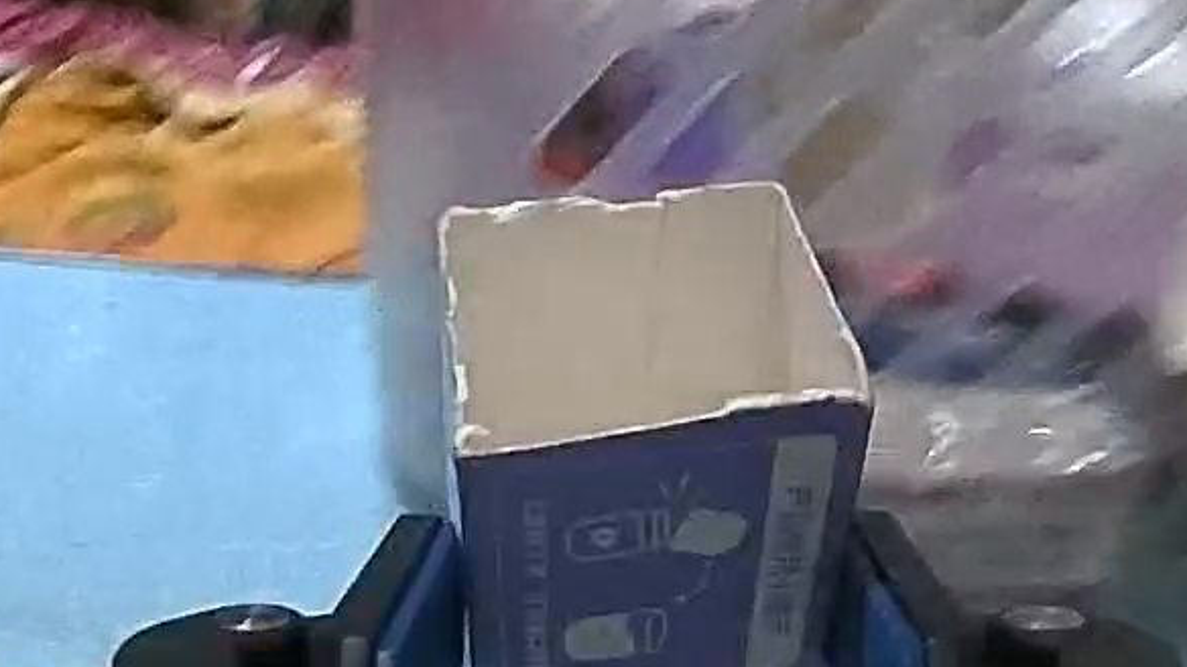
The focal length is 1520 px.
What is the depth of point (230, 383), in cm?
28.2
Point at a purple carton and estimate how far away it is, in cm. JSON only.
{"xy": [657, 375], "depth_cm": 14.4}
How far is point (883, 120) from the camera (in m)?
0.199
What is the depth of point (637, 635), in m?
0.135
